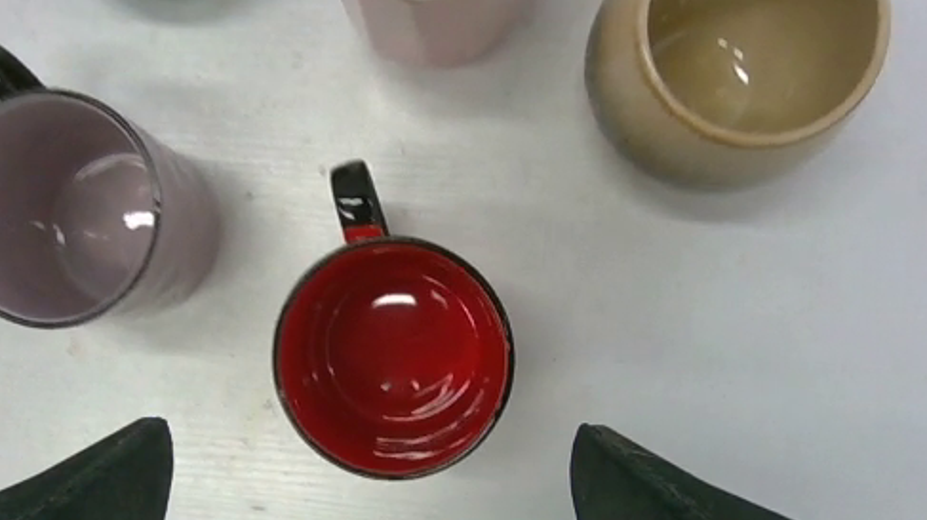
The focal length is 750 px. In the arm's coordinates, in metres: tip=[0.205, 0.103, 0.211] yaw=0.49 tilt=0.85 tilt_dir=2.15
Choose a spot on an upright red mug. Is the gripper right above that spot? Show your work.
Upright red mug: at (393, 357)
Where the gripper would land: (415, 369)
Offset right in the image ≈ -0.011 m
Offset up in the image ≈ 0.006 m
Image right, in the arm's axes = (cos(yaw), sin(yaw)) = (cos(0.49), sin(0.49)) = (0.882, 0.471)
Image up, in the arm's axes = (-sin(yaw), cos(yaw)) = (-0.471, 0.882)
Move = offset right × image right + offset up × image up = -0.011 × (0.882, 0.471) + 0.006 × (-0.471, 0.882) = (-0.013, 0.000) m
Goal = tip + move = (0.205, 0.103) + (-0.013, 0.000) = (0.192, 0.103) m
Length of the move = √((-0.013)² + 0.000²) = 0.013 m
Lined up (within 0.02 m)? 0.013 < 0.02, so yes
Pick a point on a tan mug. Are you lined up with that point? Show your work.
Tan mug: at (741, 39)
Where the gripper would land: (415, 369)
Offset right in the image ≈ 0.140 m
Offset up in the image ≈ 0.146 m
Image right, in the arm's axes = (cos(yaw), sin(yaw)) = (cos(0.49), sin(0.49)) = (0.882, 0.471)
Image up, in the arm's axes = (-sin(yaw), cos(yaw)) = (-0.471, 0.882)
Move = offset right × image right + offset up × image up = 0.140 × (0.882, 0.471) + 0.146 × (-0.471, 0.882) = (0.055, 0.195) m
Goal = tip + move = (0.205, 0.103) + (0.055, 0.195) = (0.260, 0.298) m
Length of the move = √(0.055² + 0.195²) = 0.203 m
Lined up (within 0.02 m)? 0.203 ≥ 0.02, so no
